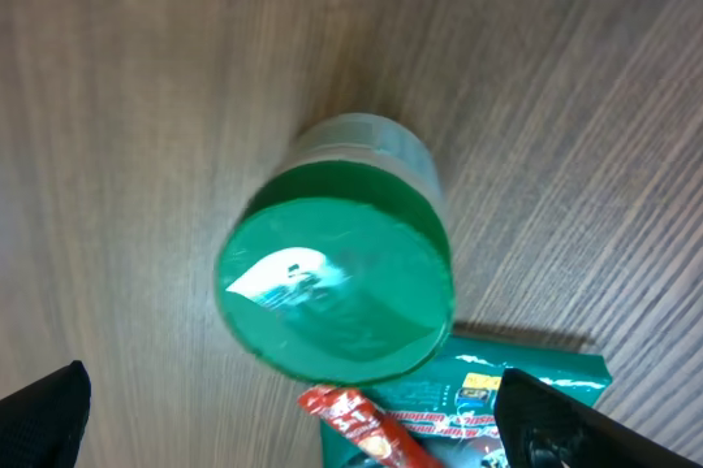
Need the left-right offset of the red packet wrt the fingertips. 1.5 inches to the right.
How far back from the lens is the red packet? 8.8 inches.
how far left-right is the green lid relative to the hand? 0.4 inches to the right.
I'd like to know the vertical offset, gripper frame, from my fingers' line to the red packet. 4.6 inches down.
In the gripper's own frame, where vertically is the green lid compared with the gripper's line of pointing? 0.6 inches up.
